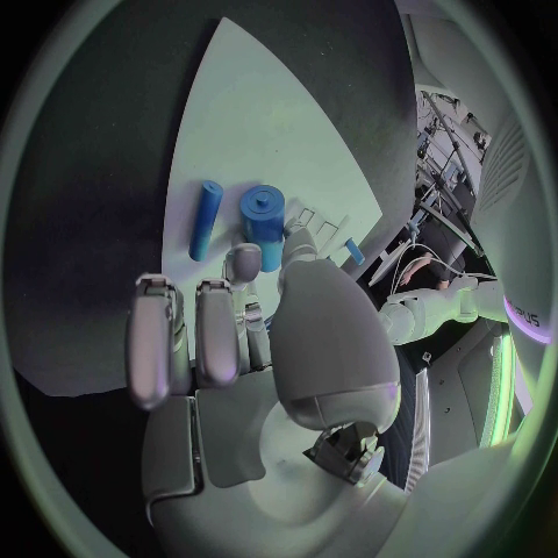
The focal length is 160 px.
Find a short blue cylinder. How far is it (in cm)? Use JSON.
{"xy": [262, 208], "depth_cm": 11.0}
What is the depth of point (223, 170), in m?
0.091
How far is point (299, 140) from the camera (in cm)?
10.3
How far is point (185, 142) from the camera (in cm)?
6.7
